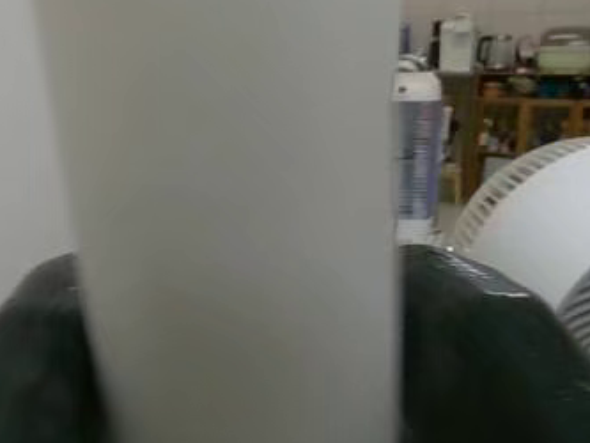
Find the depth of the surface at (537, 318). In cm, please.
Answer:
about 7.3 centimetres
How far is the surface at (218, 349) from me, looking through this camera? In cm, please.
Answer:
about 6.5 centimetres
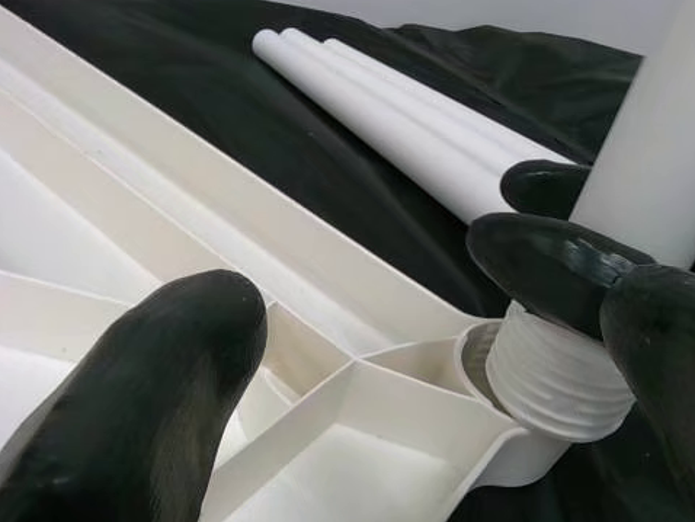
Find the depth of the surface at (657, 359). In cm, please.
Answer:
about 8.1 centimetres
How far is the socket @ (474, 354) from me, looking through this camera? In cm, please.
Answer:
about 21.5 centimetres
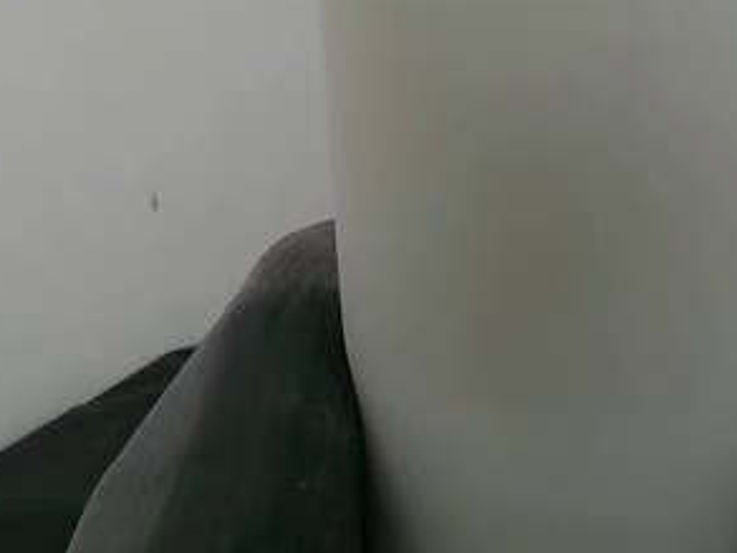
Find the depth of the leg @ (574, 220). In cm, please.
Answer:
about 5.8 centimetres
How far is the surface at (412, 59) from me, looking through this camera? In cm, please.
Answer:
about 5.9 centimetres
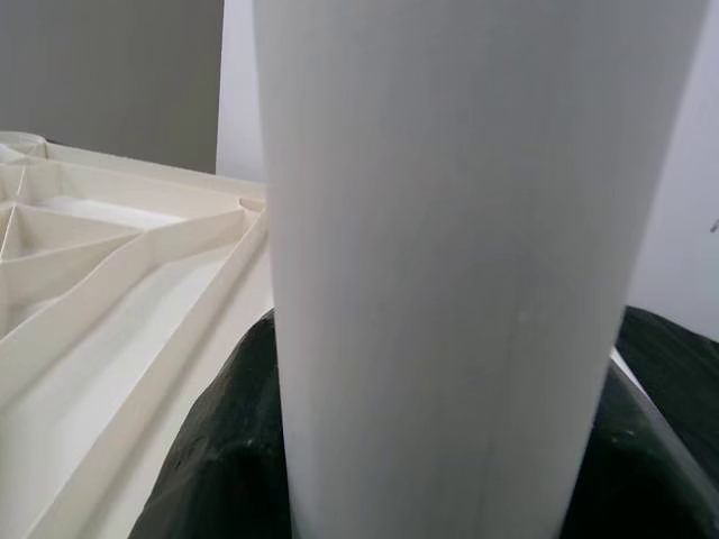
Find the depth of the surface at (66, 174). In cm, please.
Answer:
about 37.4 centimetres
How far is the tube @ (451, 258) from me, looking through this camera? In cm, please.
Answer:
about 5.0 centimetres
